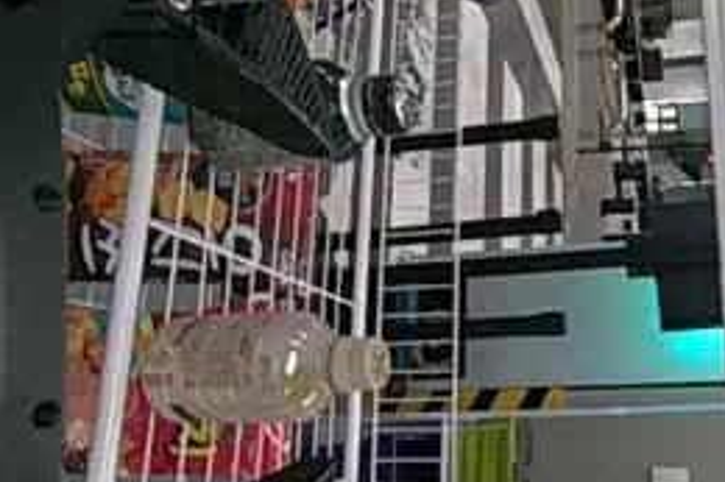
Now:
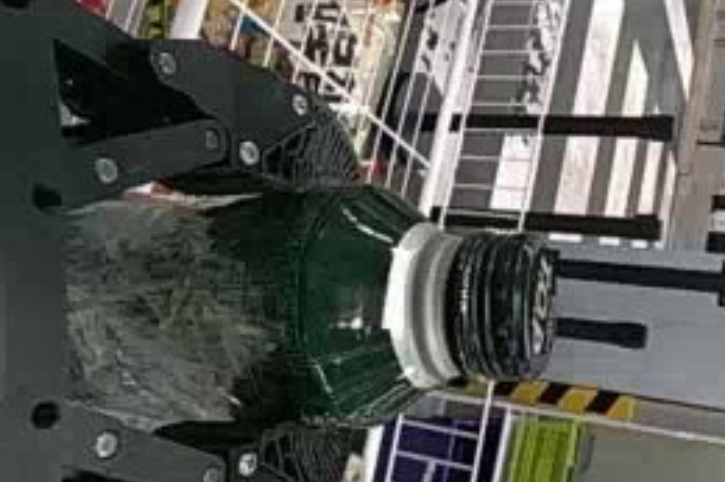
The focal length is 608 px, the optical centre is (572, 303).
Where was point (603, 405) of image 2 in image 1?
[535, 401]
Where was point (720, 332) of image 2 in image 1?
[633, 304]
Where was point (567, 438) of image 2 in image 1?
[506, 439]
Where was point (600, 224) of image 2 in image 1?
[500, 225]
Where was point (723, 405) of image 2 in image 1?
[646, 379]
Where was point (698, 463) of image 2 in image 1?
[633, 438]
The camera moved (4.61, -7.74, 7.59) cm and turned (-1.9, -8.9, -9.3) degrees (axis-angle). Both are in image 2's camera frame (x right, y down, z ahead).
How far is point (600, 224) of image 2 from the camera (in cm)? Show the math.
Match in image 1: (500, 225)
Lens distortion: small
Without the rotation = (500, 225) rotated by (1.9, 8.9, 9.3) degrees = (609, 202)
Parallax in y = 202 - 224 = -22 px
Pixels from centre = 202 - 303 = -101 px
Depth = (focal length · move down - pixels from centre · move ahead) / parallax = (608 · (-7.74) - (-101) · 7.59) / (-22) = (-4705.92 - (-766.59)) / (-22) = -3939.33 / (-22) = 179.1 cm
